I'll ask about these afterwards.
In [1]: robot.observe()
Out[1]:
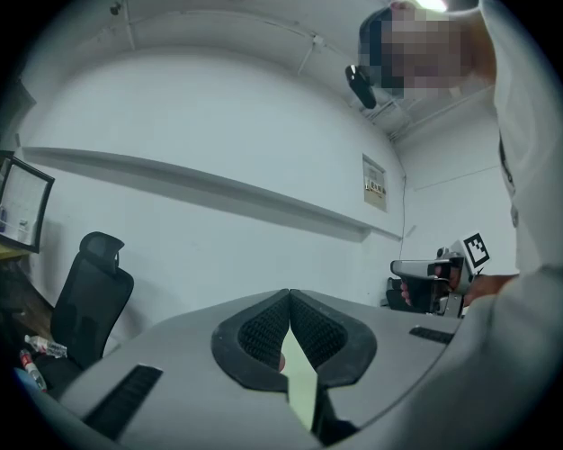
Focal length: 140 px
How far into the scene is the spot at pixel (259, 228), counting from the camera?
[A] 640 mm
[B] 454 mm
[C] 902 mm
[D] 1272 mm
C
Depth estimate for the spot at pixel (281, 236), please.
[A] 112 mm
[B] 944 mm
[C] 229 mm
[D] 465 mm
B
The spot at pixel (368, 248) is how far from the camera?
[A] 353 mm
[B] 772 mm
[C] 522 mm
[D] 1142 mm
D
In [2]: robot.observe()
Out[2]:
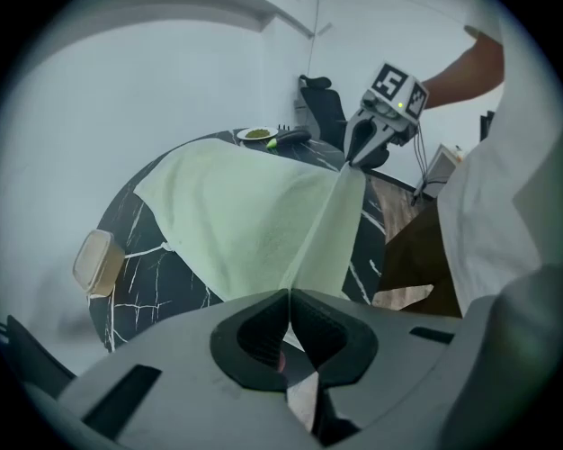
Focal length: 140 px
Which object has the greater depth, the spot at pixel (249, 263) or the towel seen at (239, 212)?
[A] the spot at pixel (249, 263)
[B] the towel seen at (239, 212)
B
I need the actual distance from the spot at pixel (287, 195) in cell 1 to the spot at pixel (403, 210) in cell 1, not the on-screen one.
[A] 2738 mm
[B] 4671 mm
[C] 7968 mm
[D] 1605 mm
D
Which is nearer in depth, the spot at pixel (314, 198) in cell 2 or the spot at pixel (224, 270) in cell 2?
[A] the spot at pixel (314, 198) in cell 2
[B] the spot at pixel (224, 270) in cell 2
B
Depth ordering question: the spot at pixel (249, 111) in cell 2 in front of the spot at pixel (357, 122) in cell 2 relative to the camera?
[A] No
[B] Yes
A
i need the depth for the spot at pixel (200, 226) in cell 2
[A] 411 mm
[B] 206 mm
B
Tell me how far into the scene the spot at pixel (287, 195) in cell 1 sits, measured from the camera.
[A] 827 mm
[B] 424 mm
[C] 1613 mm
A
